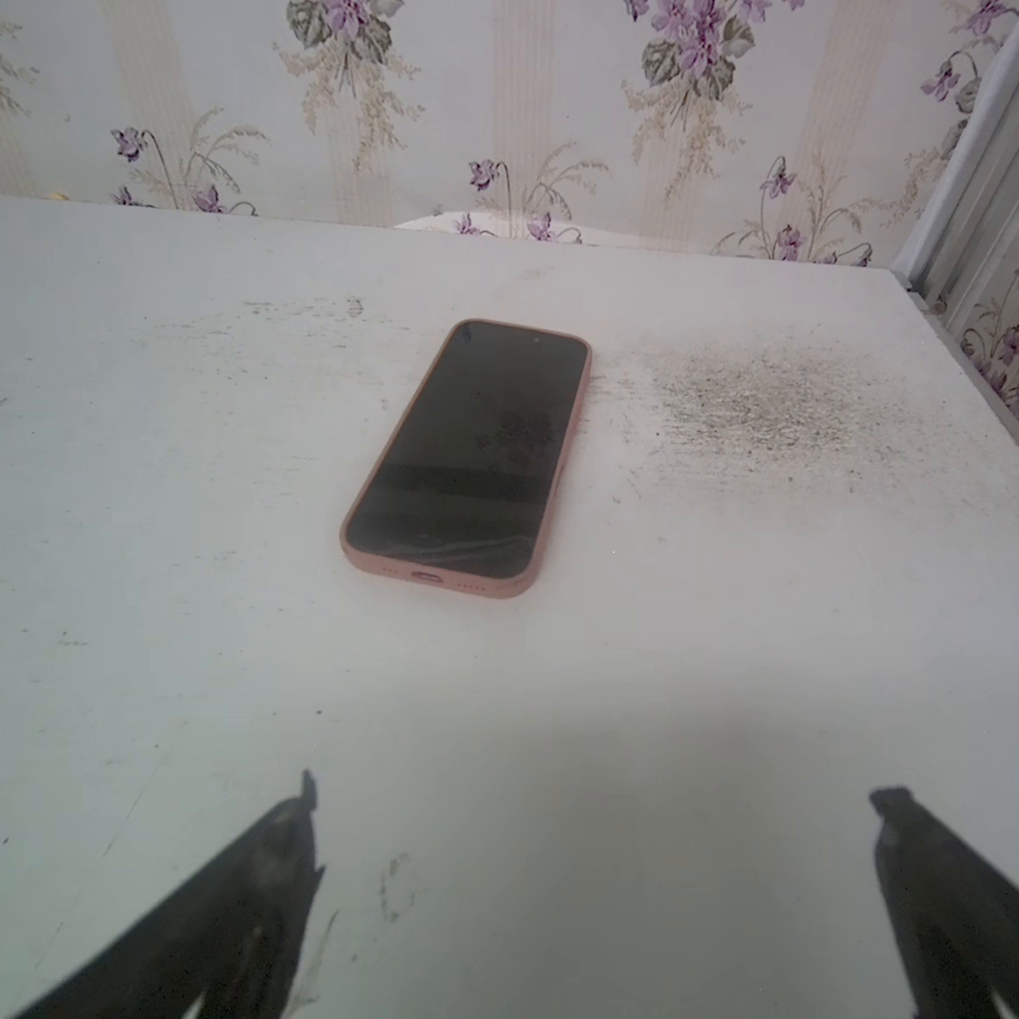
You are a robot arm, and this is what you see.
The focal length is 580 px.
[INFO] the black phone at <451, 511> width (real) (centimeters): 7.5
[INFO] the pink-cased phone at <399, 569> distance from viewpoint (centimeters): 21.4
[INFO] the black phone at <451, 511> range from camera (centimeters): 22.8
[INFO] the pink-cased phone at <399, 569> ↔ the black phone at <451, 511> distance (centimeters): 2.9
